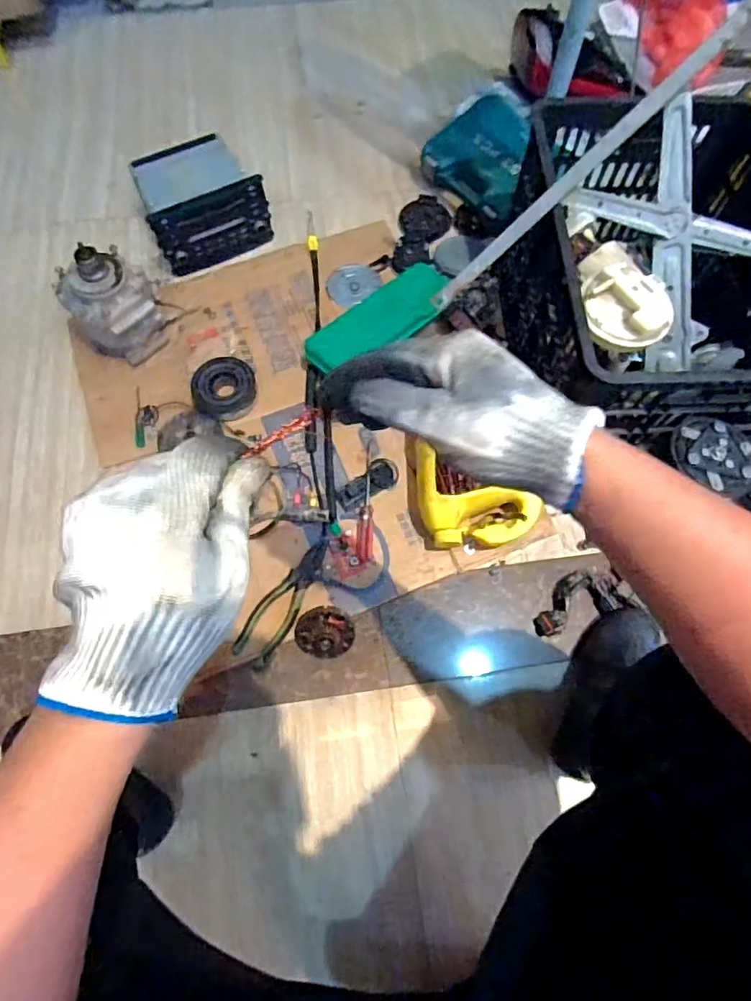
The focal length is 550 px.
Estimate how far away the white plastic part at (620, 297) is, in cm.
70.8
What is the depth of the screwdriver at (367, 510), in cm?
85.3
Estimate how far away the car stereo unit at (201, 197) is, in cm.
103.1
